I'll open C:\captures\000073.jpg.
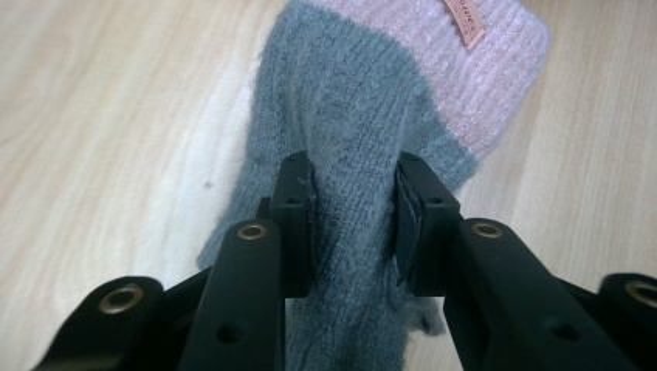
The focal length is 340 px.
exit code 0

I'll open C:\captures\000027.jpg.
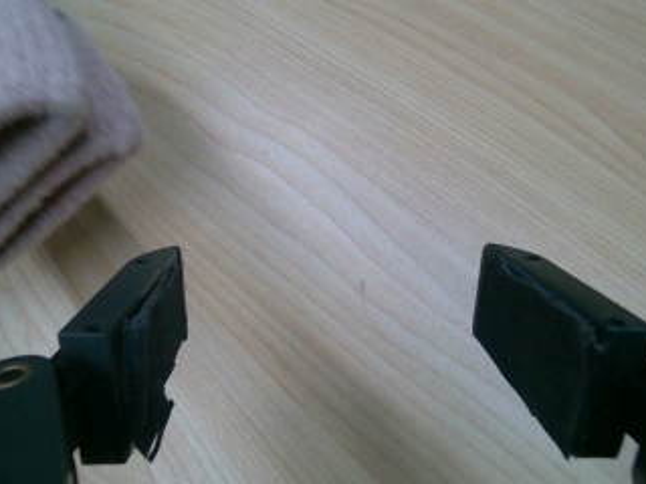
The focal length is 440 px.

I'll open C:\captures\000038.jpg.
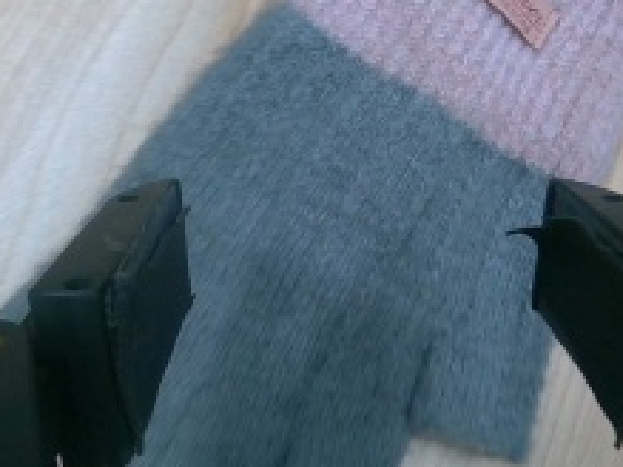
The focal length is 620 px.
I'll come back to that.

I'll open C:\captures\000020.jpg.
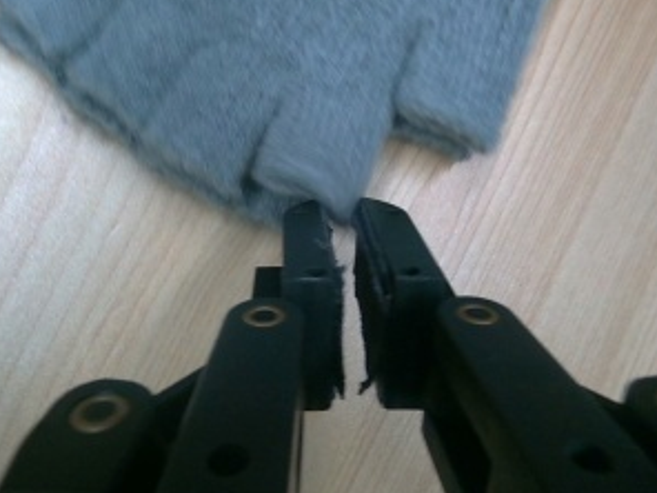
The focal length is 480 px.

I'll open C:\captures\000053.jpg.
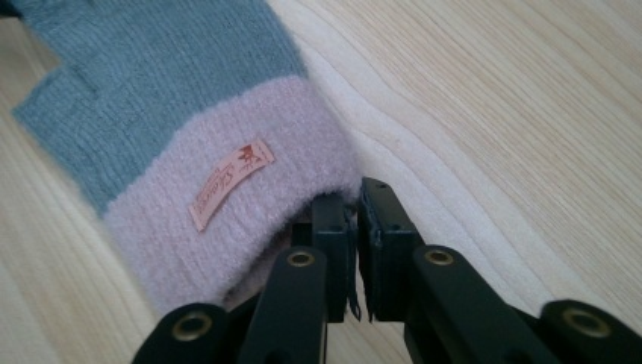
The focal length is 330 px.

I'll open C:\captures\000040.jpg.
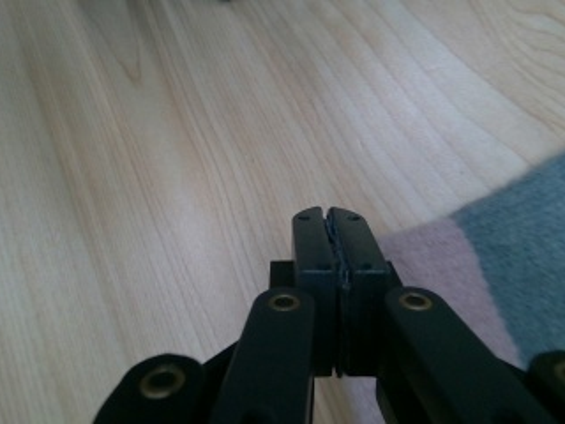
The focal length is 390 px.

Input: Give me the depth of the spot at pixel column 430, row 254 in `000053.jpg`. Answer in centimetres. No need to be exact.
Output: approximately 7cm
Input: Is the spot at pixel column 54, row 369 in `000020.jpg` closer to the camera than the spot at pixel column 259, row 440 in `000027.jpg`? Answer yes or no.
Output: yes
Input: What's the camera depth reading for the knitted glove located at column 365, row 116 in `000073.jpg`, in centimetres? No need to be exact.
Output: approximately 10cm
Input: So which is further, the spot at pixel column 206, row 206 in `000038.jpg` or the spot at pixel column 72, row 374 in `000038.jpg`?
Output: the spot at pixel column 206, row 206 in `000038.jpg`
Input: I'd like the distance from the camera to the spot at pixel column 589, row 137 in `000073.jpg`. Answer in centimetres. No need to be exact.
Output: approximately 18cm
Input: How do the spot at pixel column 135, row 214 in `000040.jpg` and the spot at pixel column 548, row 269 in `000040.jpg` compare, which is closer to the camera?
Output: the spot at pixel column 548, row 269 in `000040.jpg`
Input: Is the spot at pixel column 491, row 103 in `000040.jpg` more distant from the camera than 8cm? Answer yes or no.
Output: yes
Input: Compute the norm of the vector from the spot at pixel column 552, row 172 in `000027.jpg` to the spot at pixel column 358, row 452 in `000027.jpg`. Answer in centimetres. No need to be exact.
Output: approximately 14cm
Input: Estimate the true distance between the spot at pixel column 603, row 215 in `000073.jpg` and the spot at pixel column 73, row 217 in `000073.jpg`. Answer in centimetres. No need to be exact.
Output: approximately 27cm
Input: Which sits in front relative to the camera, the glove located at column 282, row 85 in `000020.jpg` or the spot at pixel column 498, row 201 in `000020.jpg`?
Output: the glove located at column 282, row 85 in `000020.jpg`
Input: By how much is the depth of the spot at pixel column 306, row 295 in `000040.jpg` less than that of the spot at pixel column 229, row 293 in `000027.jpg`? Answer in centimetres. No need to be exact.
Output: 10cm
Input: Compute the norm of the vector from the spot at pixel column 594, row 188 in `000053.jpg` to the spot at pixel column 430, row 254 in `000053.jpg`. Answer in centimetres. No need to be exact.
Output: approximately 13cm
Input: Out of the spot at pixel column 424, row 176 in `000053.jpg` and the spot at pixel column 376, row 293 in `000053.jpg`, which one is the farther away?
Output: the spot at pixel column 424, row 176 in `000053.jpg`
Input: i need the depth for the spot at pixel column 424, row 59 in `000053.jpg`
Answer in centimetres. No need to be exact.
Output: approximately 16cm
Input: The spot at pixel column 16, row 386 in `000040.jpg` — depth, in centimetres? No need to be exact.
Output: approximately 14cm
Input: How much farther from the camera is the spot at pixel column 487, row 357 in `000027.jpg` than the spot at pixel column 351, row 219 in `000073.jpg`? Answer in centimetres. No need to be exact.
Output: 6cm
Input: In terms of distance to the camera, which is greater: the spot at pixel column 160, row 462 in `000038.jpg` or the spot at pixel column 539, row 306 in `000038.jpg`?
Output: the spot at pixel column 160, row 462 in `000038.jpg`
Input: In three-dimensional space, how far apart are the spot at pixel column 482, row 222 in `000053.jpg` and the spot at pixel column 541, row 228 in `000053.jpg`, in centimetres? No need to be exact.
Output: approximately 3cm
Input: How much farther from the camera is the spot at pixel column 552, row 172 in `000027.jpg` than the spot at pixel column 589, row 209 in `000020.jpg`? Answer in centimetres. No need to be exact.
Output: 5cm
